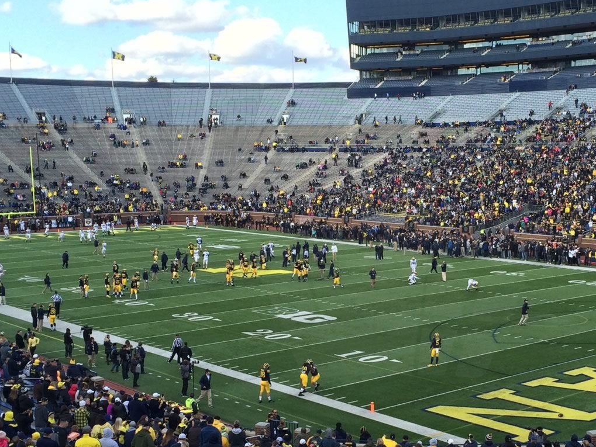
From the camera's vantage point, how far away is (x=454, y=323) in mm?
30045

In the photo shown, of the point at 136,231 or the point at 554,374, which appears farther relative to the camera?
the point at 136,231

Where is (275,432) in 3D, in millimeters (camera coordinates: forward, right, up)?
(16503, -410, -3750)

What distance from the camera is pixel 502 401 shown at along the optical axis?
21.2m

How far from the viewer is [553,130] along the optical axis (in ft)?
212

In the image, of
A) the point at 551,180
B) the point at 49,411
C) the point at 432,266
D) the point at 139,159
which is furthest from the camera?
the point at 139,159

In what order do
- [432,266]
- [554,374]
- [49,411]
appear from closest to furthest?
[49,411]
[554,374]
[432,266]

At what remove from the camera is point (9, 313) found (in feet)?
110

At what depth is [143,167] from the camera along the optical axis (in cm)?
8039

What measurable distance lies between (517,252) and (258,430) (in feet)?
107

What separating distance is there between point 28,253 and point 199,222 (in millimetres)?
19630

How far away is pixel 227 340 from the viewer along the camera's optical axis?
28.4m

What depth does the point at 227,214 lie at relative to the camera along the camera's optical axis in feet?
223

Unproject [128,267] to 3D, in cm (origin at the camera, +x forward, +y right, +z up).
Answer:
(4440, -792, -210)

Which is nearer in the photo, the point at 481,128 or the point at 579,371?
the point at 579,371

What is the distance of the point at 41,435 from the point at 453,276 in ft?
96.6

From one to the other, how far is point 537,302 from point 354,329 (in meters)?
8.11

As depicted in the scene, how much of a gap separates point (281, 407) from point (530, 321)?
1168cm

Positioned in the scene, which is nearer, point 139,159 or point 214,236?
point 214,236

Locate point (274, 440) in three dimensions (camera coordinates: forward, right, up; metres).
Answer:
(15.62, -0.41, -3.69)

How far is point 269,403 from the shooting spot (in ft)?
71.7

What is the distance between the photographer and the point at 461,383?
22995 mm

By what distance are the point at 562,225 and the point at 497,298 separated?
16537 mm
